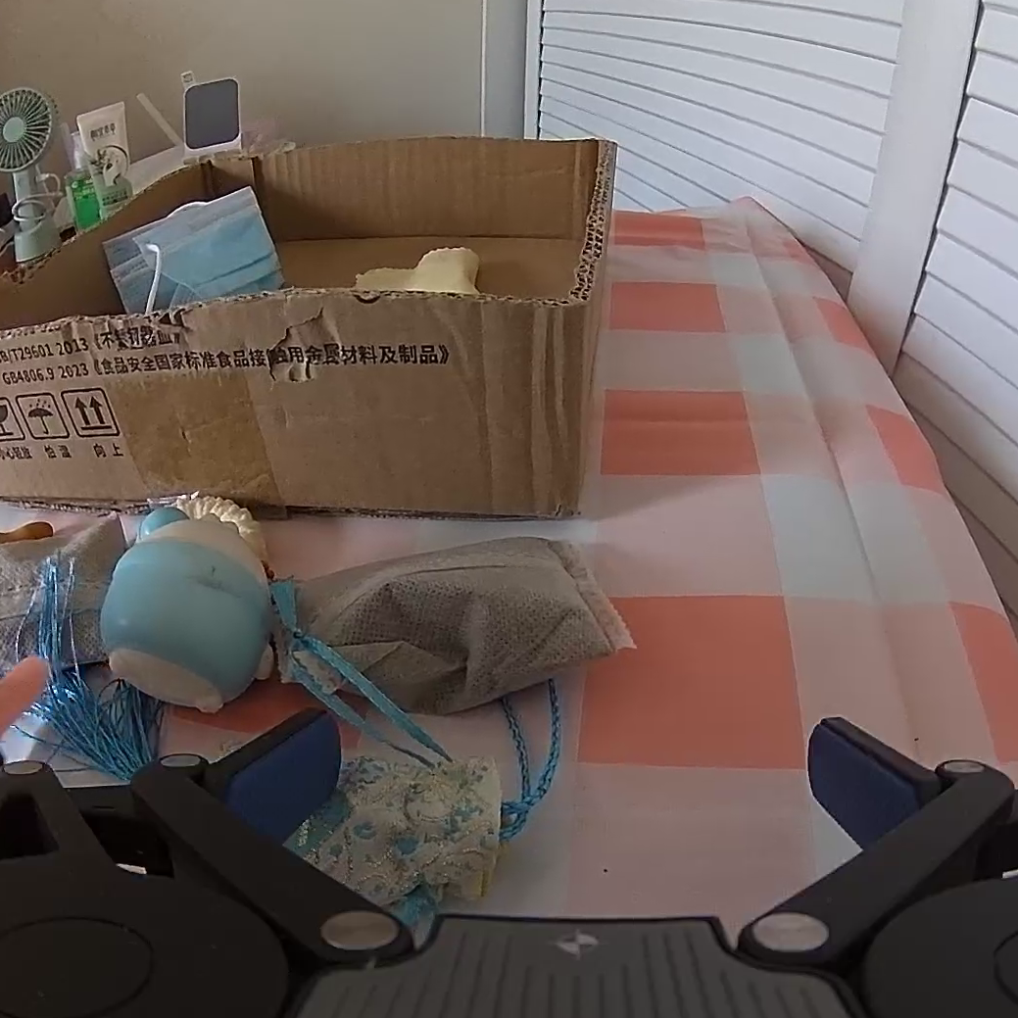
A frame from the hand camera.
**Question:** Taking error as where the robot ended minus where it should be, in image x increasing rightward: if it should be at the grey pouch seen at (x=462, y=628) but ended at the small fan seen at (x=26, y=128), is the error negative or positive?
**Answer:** negative

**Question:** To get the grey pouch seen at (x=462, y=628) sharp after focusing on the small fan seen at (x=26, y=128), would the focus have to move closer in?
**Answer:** yes

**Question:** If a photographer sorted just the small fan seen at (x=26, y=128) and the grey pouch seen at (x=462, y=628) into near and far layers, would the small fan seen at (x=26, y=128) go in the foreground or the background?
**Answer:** the background

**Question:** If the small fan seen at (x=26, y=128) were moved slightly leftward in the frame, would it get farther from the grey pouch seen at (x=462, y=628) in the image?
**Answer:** yes

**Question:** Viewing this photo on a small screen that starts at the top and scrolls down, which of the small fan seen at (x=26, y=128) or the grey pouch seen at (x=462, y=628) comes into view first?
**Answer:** the small fan

